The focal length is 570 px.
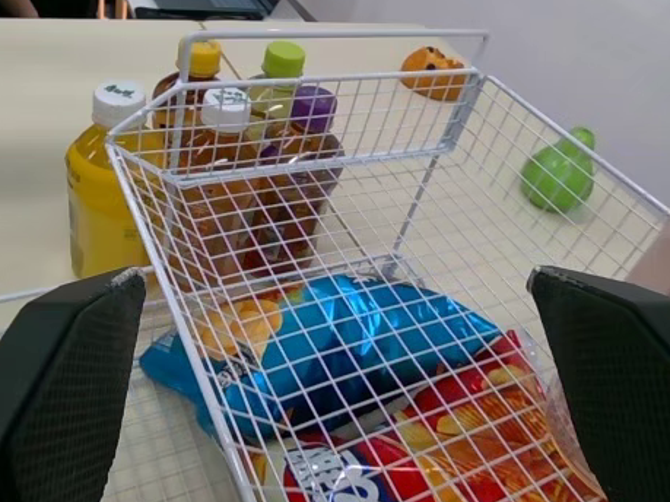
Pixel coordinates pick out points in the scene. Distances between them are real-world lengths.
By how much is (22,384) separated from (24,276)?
36.7cm

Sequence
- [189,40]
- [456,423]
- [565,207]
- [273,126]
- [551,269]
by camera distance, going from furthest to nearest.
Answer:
[565,207] > [273,126] > [456,423] > [189,40] > [551,269]

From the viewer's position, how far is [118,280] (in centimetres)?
8.7

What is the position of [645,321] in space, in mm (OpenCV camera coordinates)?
(39, 9, 75)

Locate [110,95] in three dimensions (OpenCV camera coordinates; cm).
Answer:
(-12.2, -8.4, 29.9)

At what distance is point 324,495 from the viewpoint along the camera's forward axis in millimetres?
251

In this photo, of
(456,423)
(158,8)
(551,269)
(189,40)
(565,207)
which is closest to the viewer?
(551,269)

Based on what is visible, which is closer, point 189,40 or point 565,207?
point 189,40

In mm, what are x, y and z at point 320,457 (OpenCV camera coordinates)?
(-7, 93, 262)

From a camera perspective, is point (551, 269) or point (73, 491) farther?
point (551, 269)

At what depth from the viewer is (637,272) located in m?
0.180

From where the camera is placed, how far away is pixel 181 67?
0.236m

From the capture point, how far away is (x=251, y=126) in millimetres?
355

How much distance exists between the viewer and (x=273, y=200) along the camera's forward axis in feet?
1.172

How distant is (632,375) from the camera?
7.7 cm

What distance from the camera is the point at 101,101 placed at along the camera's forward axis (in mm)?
295

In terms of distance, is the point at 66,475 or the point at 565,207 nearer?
the point at 66,475

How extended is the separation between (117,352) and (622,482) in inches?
2.89

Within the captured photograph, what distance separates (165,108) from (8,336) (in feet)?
0.631

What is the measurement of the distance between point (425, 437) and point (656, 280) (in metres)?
0.149

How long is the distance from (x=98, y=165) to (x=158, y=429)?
15.6 centimetres

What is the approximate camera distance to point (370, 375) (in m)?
0.306
